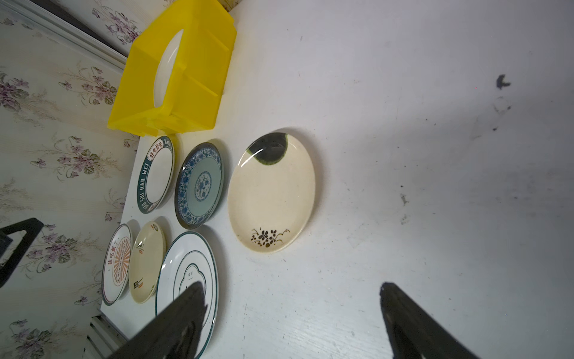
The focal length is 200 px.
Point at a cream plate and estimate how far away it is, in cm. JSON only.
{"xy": [272, 186], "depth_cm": 28.4}
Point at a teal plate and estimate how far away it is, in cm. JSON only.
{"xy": [200, 177], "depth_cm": 39.3}
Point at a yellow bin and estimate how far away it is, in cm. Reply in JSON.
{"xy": [186, 112], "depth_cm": 35.6}
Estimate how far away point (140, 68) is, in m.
0.576
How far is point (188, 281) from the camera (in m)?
0.343
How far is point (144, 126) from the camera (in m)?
0.468
